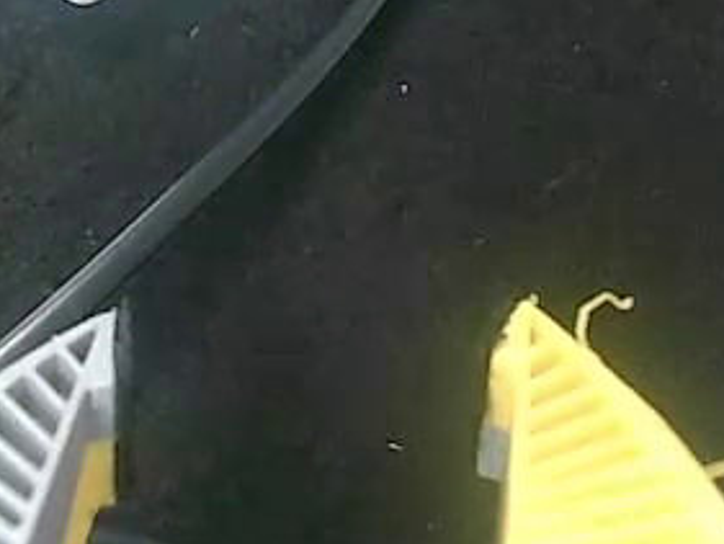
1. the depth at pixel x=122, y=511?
Close to 15.9 centimeters.
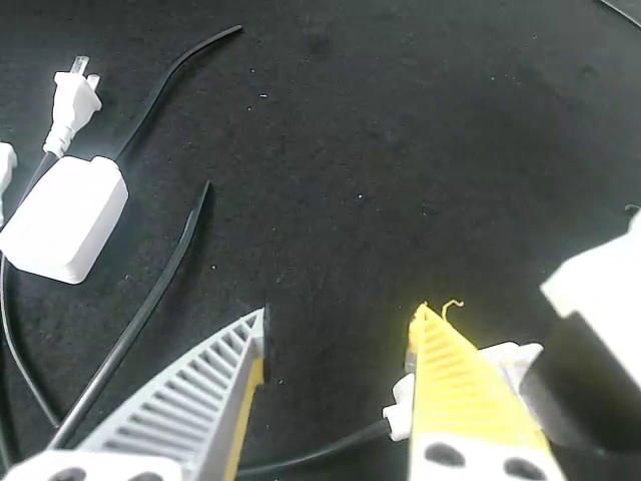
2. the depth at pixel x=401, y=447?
Close to 16.8 centimeters.
